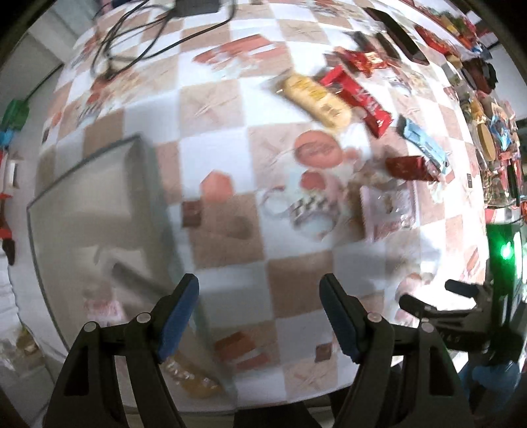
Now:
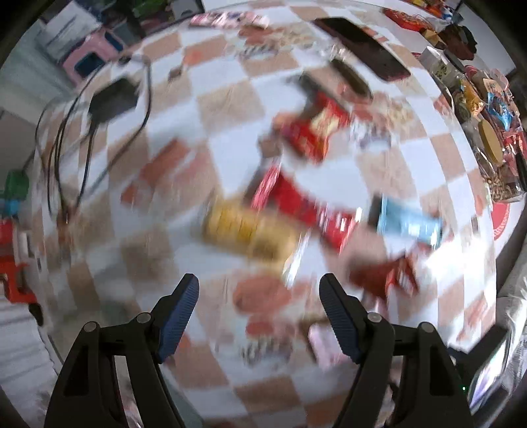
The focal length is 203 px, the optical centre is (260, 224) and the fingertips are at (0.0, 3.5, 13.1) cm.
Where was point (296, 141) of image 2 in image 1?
[351, 62]
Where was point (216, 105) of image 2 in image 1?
[293, 27]
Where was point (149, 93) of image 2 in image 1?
[233, 8]
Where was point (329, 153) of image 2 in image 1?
[373, 77]
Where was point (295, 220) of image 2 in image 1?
[351, 103]
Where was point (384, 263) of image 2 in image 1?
[408, 156]
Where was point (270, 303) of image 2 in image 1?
[325, 160]
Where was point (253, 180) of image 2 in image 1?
[319, 72]
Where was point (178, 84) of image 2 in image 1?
[260, 8]
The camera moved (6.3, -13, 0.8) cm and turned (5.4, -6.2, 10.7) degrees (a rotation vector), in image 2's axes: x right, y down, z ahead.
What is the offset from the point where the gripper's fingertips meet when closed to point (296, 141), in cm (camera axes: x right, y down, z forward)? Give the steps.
Match in image 1: (351, 62)
Lens distortion: too large to triangulate
Estimated depth ~ 18.0 cm
Right of the camera ~ 3.5 cm
Down from the camera ~ -8.0 cm
Offset = (right, down, depth) - fingertips = (3.5, -8.0, 18.0) - (0.0, 3.5, 13.1) = (3.5, -11.5, 4.9) cm
Between the fingers? no
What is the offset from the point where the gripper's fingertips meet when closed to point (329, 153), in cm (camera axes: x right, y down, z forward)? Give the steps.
Match in image 1: (373, 77)
Lens distortion: too large to triangulate
Estimated depth ~ 17.9 cm
Right of the camera ~ 6.7 cm
Down from the camera ~ -6.8 cm
Offset = (right, down, depth) - fingertips = (6.7, -6.8, 17.9) - (0.0, 3.5, 13.1) = (6.7, -10.3, 4.8) cm
Between the fingers? no
